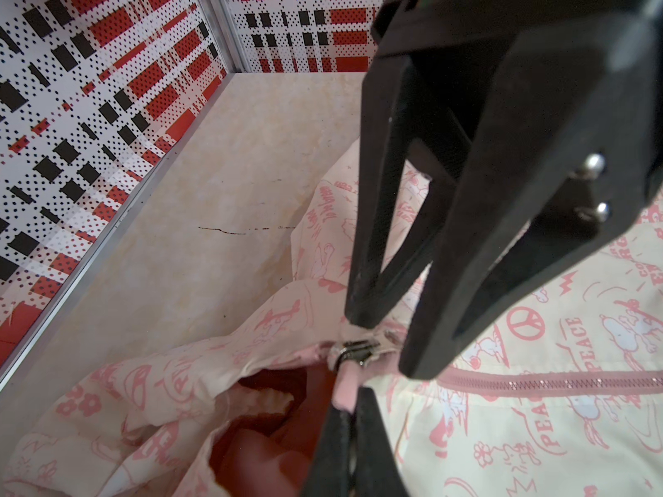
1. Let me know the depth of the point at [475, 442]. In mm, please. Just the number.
204
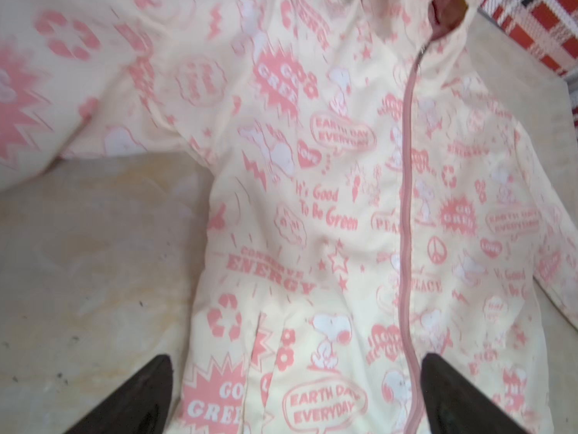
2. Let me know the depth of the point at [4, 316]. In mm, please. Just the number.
152
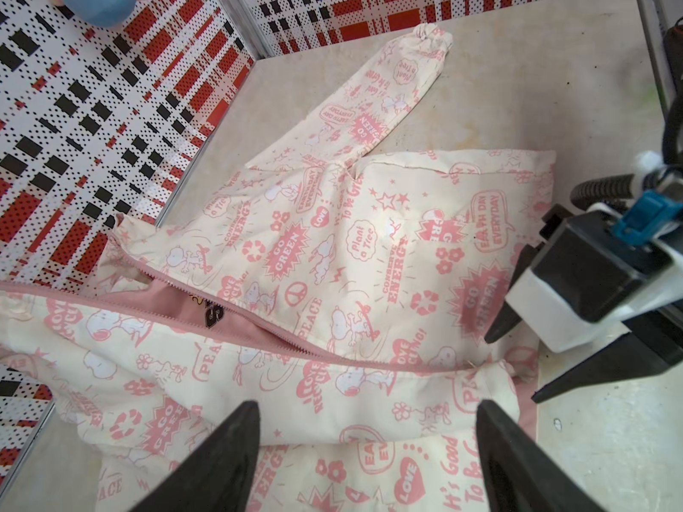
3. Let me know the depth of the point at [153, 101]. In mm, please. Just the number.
576
